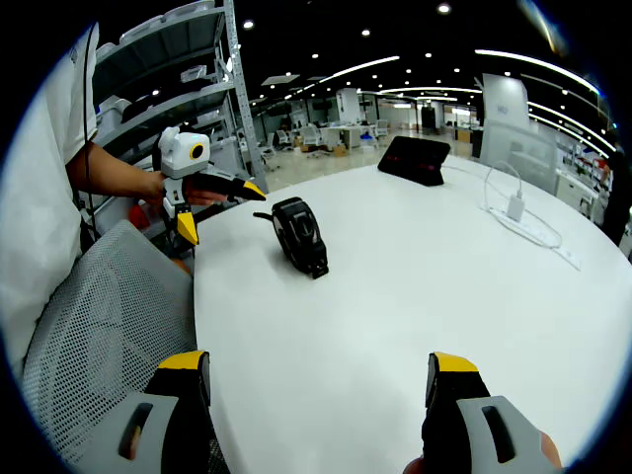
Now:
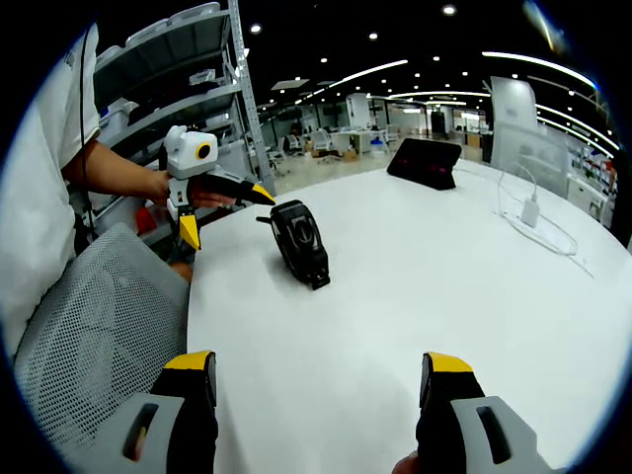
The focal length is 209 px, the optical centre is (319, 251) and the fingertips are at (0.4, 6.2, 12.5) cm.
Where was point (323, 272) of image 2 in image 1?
[322, 262]
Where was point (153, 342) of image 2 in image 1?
[158, 335]
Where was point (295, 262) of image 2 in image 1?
[296, 254]
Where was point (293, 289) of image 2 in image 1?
[294, 280]
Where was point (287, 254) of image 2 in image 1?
[289, 246]
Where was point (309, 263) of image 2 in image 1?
[309, 254]
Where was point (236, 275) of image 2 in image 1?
[237, 267]
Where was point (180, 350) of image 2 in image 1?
[185, 342]
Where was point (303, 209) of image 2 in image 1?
[303, 206]
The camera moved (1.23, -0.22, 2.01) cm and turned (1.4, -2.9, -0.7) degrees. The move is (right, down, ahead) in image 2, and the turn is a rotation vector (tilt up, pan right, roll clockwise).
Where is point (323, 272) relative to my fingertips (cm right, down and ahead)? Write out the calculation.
Same point in image 1: (322, 262)
Lens distortion: small
Without the rotation = (322, 262) rotated by (-1.4, 2.9, 0.7) degrees = (332, 267)
Shift in x = 332 - 323 = 9 px, too small to triangulate
Depth by eye ~ 24.0 cm
Right of the camera = (x - centre x) * depth / focal length = (323 - 319) * 24.0 / 209 = 0.5 cm
Down from the camera = (y - centre y) * depth / focal length = (272 - 251) * 24.0 / 209 = 2.4 cm
From the fingertips = (right, down, depth) - fingertips = (0.5, 2.4, 24.0) - (0.4, 6.2, 12.5) = (0.1, -3.8, 11.5) cm
Is that point where the fingertips would close? no
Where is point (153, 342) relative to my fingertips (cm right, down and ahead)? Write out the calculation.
Same point in image 1: (158, 335)
Lens distortion: too large to triangulate
Depth by eye ~ 17.3 cm
Right of the camera ~ -19.7 cm
Down from the camera ~ 10.8 cm
From the fingertips = (right, down, depth) - fingertips = (-19.7, 10.8, 17.3) - (0.4, 6.2, 12.5) = (-20.1, 4.6, 4.8) cm
Is that point where the fingertips would close? no
